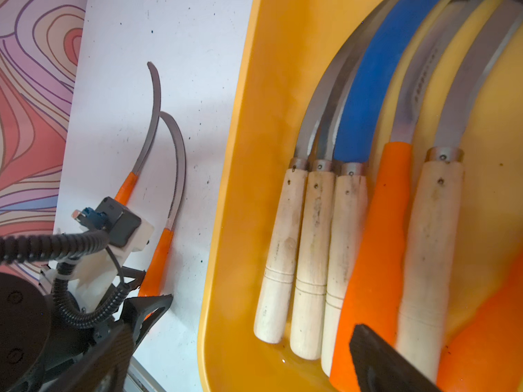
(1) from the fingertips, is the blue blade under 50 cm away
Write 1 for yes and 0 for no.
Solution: 1
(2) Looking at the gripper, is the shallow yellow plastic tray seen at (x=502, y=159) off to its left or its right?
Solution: right
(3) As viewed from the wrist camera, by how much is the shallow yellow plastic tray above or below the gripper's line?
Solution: up by 5.1 cm
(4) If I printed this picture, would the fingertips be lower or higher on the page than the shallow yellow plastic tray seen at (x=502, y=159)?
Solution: lower
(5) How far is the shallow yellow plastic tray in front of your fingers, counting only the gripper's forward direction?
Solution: 7.0 cm
